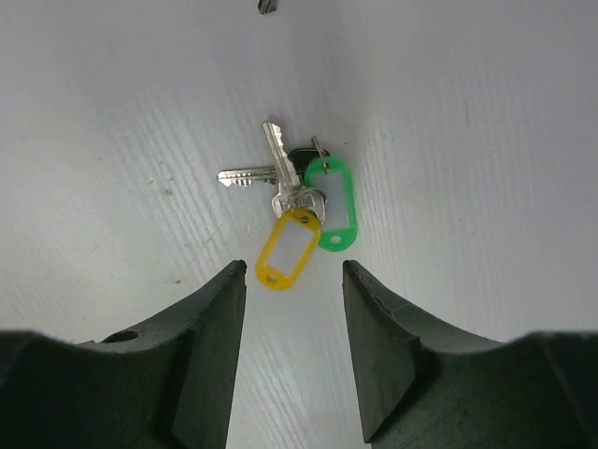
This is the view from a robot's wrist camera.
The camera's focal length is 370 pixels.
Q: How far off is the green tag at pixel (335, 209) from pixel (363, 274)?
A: Approx. 5.9 centimeters.
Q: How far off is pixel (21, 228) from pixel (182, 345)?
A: Approx. 16.8 centimeters.
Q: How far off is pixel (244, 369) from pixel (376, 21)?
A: Approx. 19.4 centimeters.
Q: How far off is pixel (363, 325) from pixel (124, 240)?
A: Approx. 13.7 centimeters.
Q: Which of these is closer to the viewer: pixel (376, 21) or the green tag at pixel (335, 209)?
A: Pixel (376, 21).
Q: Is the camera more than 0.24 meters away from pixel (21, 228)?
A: No.
